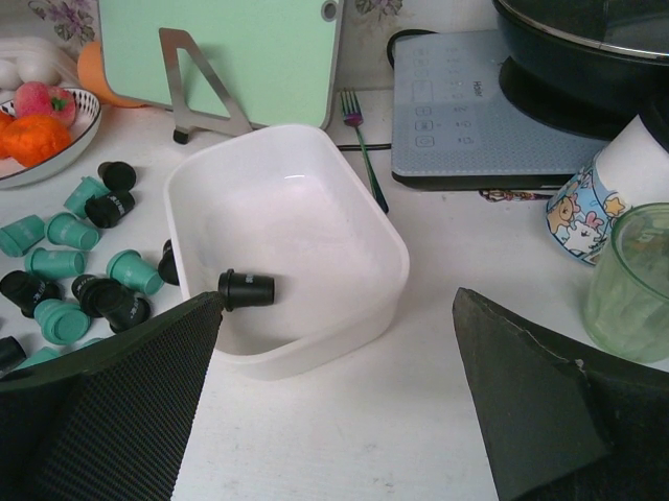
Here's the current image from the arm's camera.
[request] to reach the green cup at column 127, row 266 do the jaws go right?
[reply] No
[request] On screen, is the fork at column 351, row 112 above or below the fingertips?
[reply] Above
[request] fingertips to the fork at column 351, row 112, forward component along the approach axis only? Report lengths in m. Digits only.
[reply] 0.386
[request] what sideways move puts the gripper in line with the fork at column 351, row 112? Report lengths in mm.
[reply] right: 23
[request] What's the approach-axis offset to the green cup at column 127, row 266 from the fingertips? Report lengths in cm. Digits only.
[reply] 14.3
